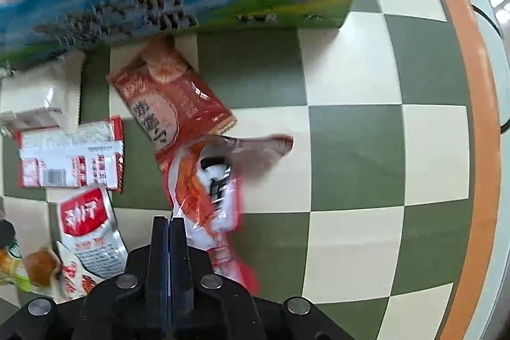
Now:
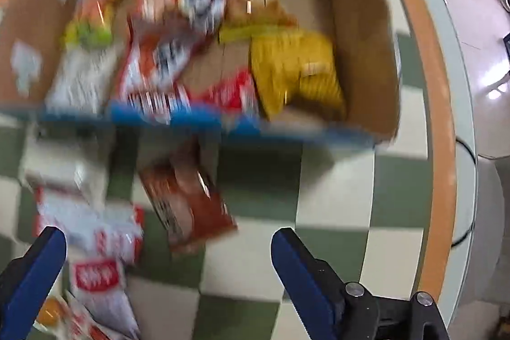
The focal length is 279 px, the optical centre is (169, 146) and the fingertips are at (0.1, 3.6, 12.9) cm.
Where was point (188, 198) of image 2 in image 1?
[166, 90]
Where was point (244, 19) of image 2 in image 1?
out of view
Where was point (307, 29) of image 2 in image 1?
out of view
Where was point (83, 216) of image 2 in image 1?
[60, 145]
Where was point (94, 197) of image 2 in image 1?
[67, 119]
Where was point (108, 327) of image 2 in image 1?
[101, 274]
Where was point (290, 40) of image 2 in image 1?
out of view
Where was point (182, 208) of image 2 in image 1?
[161, 103]
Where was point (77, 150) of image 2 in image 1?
[45, 74]
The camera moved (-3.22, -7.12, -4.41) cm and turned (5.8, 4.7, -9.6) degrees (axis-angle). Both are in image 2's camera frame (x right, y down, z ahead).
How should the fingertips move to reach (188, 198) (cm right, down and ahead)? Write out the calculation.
Match in image 1: (166, 90)
Lens distortion: small
Corrected for the turn = (166, 90) rotated by (-5.8, -4.7, 9.6) degrees = (150, 117)
Shift in y = 117 - 198 = -81 px
Pixels from centre = 117 - 146 = -29 px
Depth = (focal length × move down - pixels from centre × move ahead) / shift = (279 × (-7.12) - (-29) × (-4.41)) / (-81) = (-1986.48 - 127.89) / (-81) = -2114.37 / (-81) = 26.1 cm
Right of the camera = (x - centre x) × depth / focal length = (188 - 169) × 26.1 / 279 = 1.8 cm
Down from the camera = (y - centre y) × depth / focal length = (198 - 146) × 26.1 / 279 = 4.9 cm
From the fingertips = (right, down, depth) - fingertips = (1.8, 4.9, 26.1) - (0.1, 3.6, 12.9) = (1.7, 1.3, 13.2) cm
Between the fingers? no
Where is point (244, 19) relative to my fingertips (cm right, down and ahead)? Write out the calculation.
Match in image 1: out of view, so can't triangulate
Depth ≈ 25.6 cm
Right of the camera ≈ 7.7 cm
Down from the camera ≈ -13.0 cm
From the fingertips = (right, down, depth) - fingertips = (7.7, -13.0, 25.6) - (0.1, 3.6, 12.9) = (7.6, -16.6, 12.7) cm
Between the fingers? no
